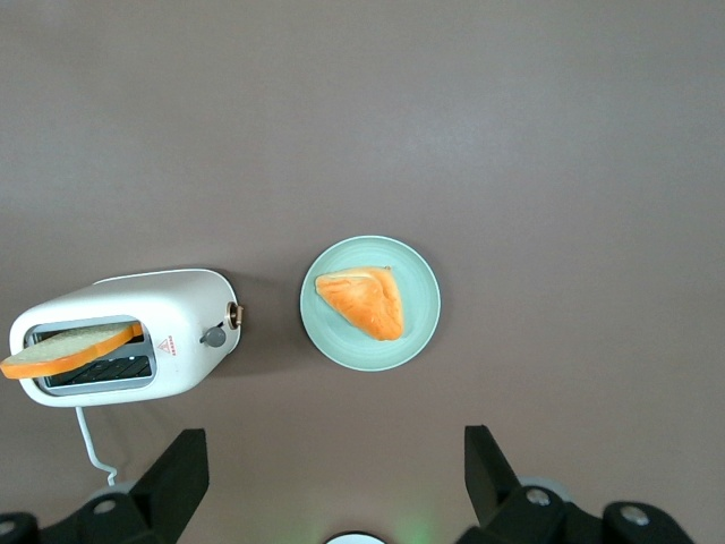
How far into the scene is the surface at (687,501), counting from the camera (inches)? 27.4
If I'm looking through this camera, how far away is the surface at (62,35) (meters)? 0.593
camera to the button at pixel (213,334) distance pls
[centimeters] 50.8
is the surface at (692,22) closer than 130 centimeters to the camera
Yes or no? yes
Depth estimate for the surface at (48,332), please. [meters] 0.509
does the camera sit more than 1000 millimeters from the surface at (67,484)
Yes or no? no
